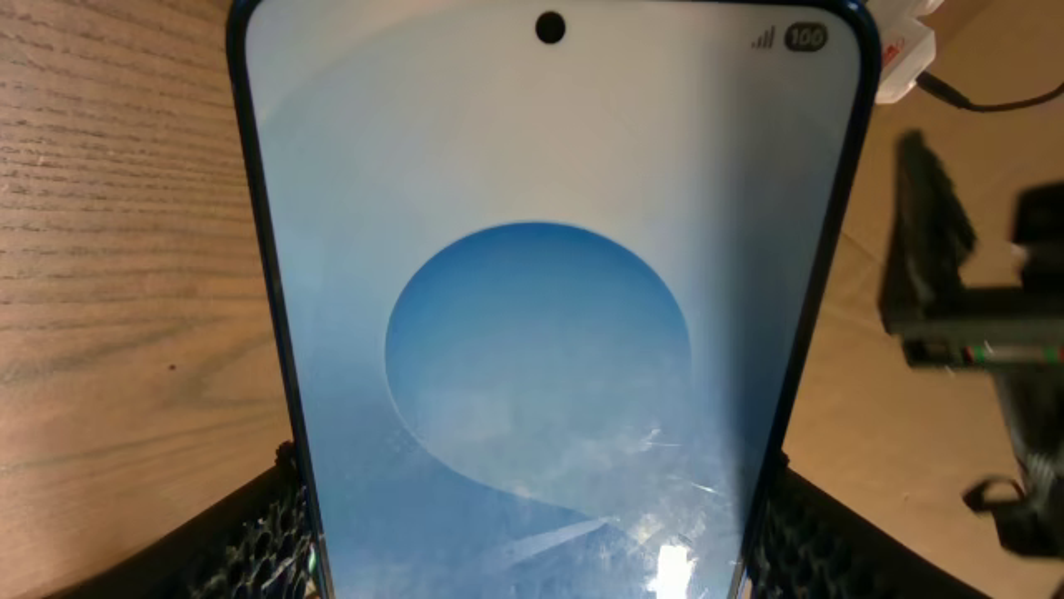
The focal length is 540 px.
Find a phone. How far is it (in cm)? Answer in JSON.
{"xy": [552, 172], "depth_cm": 6.7}
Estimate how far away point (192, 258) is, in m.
0.163
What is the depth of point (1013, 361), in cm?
21.2
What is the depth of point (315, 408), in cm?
8.0
